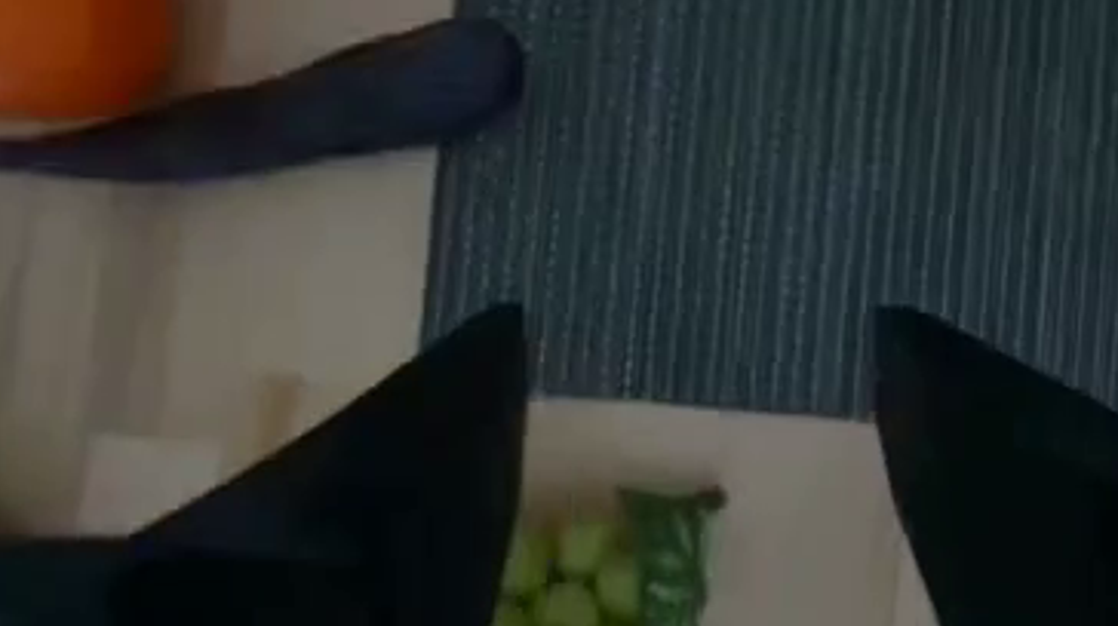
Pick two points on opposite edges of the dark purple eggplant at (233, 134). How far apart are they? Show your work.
True size ≈ 14.8 cm
Edges: (63, 177), (519, 63)
Size in pixels = √((519 - 63)² + (177 - 63)²) = 470 px
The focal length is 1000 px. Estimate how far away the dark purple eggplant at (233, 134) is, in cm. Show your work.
Distance from the camera = focal length · true size / size in pixels = 1000 · 14.8 / 470 = 31.5 cm
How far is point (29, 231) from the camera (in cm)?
31.6
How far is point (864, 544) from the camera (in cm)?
33.9
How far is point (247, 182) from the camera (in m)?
0.323
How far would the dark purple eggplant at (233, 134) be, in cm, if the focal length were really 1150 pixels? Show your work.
Distance from the camera = focal length · true size / size in pixels = 1150 · 14.8 / 470 = 36.2 cm
